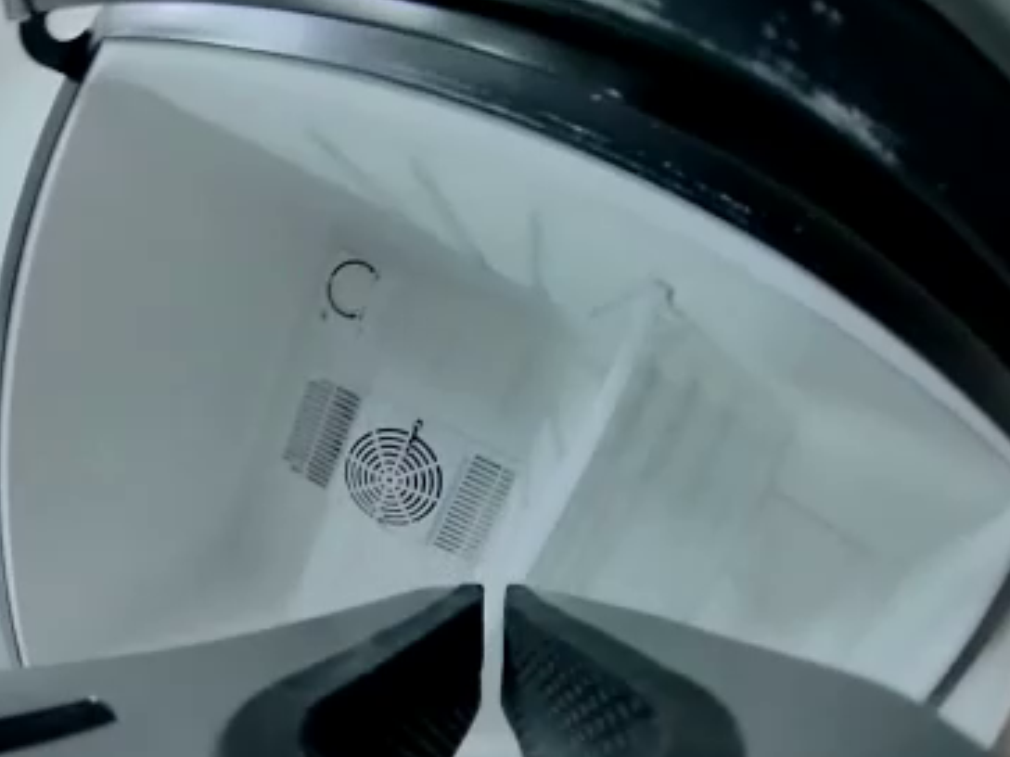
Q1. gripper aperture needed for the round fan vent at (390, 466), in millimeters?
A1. The round fan vent at (390, 466): about 77 mm.

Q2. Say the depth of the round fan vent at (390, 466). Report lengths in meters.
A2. Looks like 0.318 m.

